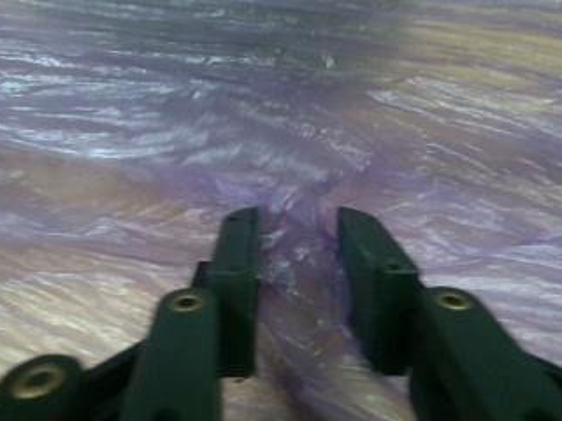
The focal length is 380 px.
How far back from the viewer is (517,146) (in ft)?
0.385

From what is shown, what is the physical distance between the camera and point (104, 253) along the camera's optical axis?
0.092 metres

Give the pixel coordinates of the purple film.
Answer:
[157,132]

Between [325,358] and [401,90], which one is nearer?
[325,358]

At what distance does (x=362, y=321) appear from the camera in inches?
3.03

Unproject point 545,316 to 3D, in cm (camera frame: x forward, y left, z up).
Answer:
(8.7, -5.9, -2.4)

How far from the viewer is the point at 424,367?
67 mm

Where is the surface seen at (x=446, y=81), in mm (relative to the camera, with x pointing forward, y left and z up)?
(141, -60, 47)

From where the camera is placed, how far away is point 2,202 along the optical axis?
98 millimetres

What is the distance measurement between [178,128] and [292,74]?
0.162 ft

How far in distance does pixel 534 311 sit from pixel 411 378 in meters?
0.037

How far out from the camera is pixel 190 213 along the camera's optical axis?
0.098m

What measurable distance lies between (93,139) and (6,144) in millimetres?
27

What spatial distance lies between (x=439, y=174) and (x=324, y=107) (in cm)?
4.3

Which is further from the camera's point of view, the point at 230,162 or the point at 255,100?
the point at 255,100

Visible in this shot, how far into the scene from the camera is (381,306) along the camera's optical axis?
0.071 meters

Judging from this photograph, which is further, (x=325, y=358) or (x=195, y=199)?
(x=195, y=199)

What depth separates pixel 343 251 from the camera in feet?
0.293
